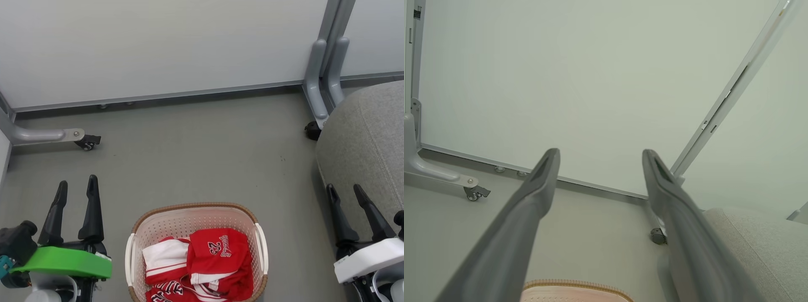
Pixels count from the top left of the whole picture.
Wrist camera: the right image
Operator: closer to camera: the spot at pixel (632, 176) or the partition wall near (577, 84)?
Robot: The partition wall near (577, 84)
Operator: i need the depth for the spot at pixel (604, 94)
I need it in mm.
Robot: About 682 millimetres
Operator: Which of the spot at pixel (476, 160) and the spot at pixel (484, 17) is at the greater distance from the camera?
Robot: The spot at pixel (476, 160)
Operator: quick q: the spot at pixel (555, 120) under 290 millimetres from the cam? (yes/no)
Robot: No
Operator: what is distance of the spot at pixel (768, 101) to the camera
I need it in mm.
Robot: About 809 millimetres
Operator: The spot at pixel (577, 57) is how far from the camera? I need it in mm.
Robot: About 605 millimetres
